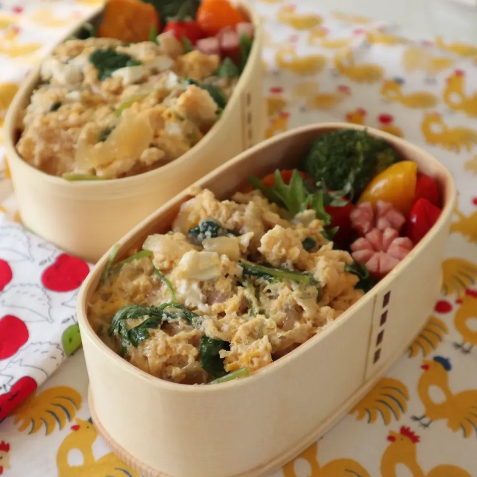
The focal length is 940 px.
- the depth at the broccoli floret at pixel x=348, y=159?
- ~44.1 centimetres
- Could you estimate how far the red cherry tomato at pixel x=341, y=222 is from the camera?
- ~42.4 centimetres
- depth of the orange cherry tomato at pixel x=393, y=187
- ~42.8 centimetres
- Between the orange cherry tomato at pixel x=393, y=187 and the red cherry tomato at pixel x=341, y=222, how far is it?
- ~2.9 centimetres
